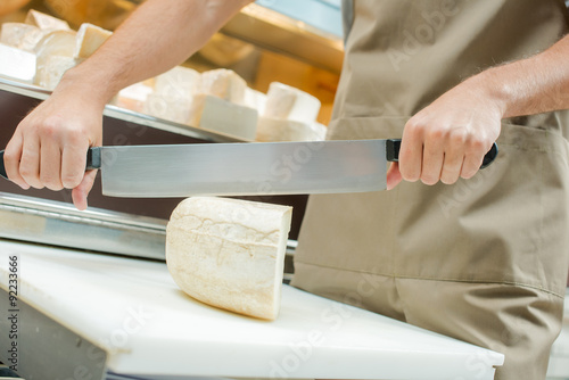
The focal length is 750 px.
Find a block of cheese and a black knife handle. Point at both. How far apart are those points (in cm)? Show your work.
Block of cheese: at (229, 253), depth ≈ 84.2 cm
Black knife handle: at (396, 147), depth ≈ 90.4 cm
Offset in the image plane ≈ 23.1 cm
Depth offset = 90.4 - 84.2 = 6.2 cm
Straight-line distance = √(offset in the image plane² + depth offset²) = √(23.1² + 6.2²) = 23.9 cm
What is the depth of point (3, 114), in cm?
105.9
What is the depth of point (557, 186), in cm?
95.0
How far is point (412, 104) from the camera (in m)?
1.02
